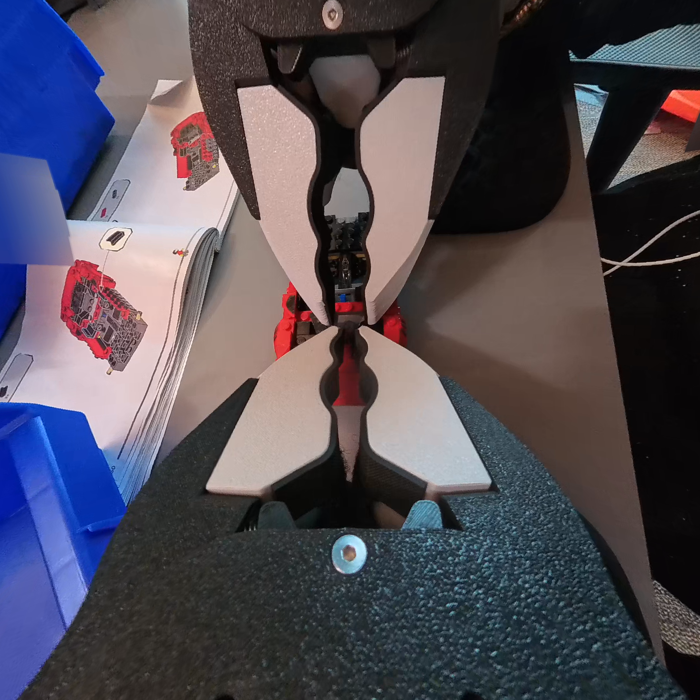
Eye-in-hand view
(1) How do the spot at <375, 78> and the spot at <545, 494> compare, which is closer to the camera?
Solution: The spot at <545, 494>
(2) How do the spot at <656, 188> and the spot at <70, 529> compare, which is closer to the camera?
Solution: The spot at <70, 529>
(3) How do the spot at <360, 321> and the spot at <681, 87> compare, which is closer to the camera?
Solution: The spot at <360, 321>
